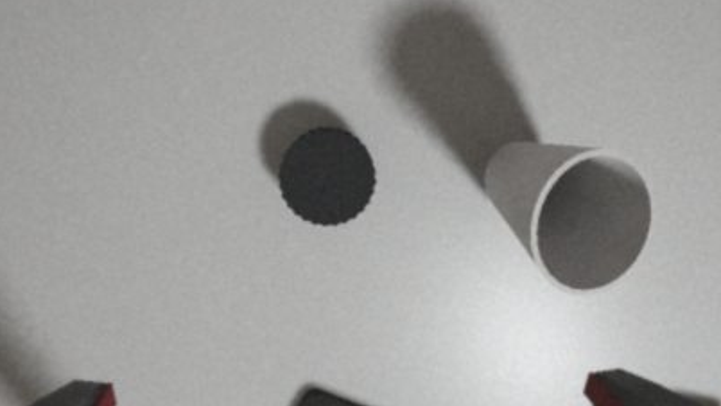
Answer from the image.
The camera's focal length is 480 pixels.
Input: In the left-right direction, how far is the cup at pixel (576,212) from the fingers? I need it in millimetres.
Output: For the fingers to line up with the cup at pixel (576,212), the hand should shift 151 millimetres right.
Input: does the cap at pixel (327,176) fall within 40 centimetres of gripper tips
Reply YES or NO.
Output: YES
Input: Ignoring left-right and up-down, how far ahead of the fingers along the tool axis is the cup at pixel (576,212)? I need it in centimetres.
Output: The approach-axis offset between the TCP and the cup at pixel (576,212) is 17.4 centimetres.
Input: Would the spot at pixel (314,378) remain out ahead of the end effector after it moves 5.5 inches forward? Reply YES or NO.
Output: YES
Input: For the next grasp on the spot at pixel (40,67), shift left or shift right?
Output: For alignment with the spot at pixel (40,67), the direction of travel is left.
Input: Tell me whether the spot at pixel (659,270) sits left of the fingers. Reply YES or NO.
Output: NO
